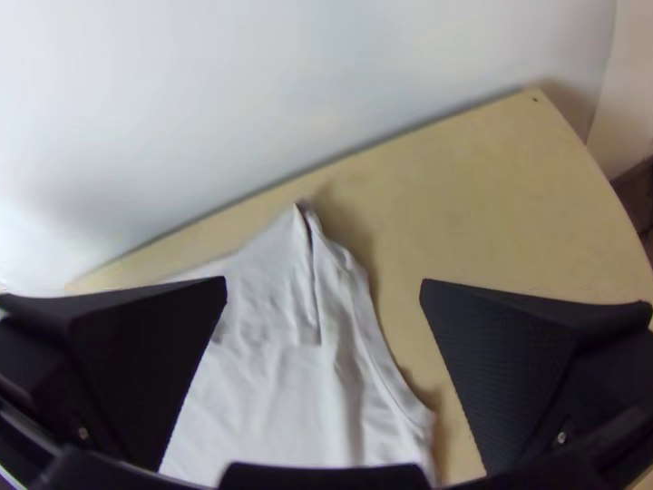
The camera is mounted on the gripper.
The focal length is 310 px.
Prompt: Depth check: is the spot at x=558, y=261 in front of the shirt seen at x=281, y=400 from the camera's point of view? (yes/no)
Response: yes

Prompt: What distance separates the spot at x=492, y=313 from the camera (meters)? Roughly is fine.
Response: about 0.07 meters

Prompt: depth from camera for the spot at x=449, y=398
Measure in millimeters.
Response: about 265 millimeters

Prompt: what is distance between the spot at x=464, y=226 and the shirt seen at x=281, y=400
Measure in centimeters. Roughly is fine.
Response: about 29 centimeters

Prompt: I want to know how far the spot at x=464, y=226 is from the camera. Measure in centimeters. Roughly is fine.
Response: about 32 centimeters

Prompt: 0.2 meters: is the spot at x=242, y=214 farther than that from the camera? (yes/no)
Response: yes

